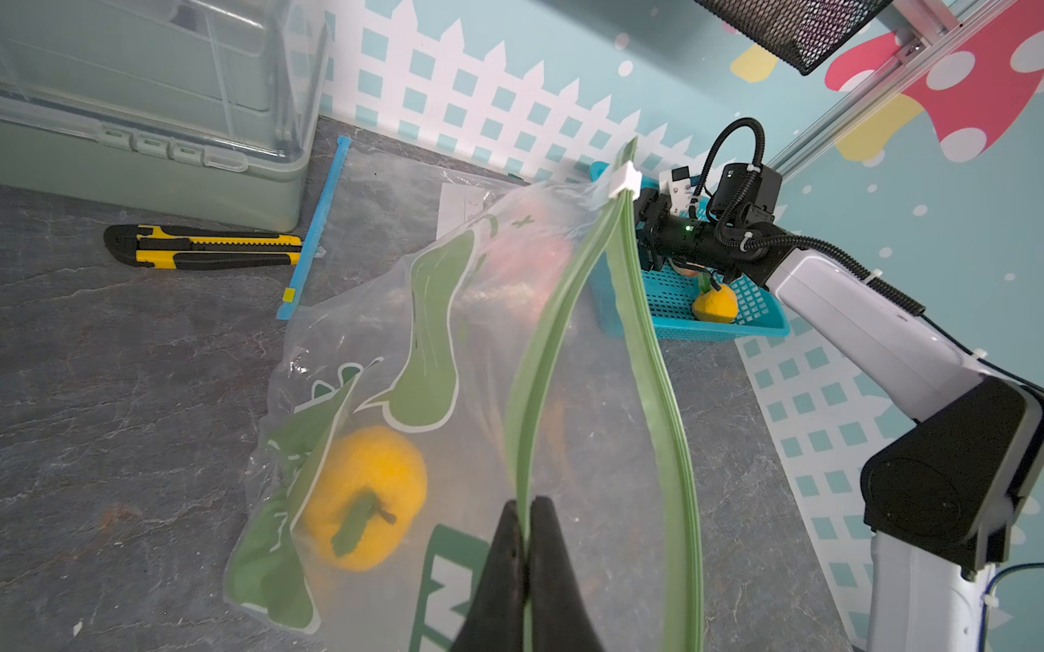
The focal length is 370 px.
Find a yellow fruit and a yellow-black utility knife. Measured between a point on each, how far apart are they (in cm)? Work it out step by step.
Yellow fruit: pixel (715, 306), depth ≈ 63.2 cm
Yellow-black utility knife: pixel (165, 248), depth ≈ 32.1 cm
Difference across the image ≈ 64.8 cm
Depth difference = 63.2 − 32.1 = 31.1 cm
Distance = √(difference across the image² + depth difference²) = √(64.8² + 31.1²) = 71.9 cm
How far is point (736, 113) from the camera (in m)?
0.627
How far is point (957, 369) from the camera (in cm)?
26.9
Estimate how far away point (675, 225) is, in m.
0.506
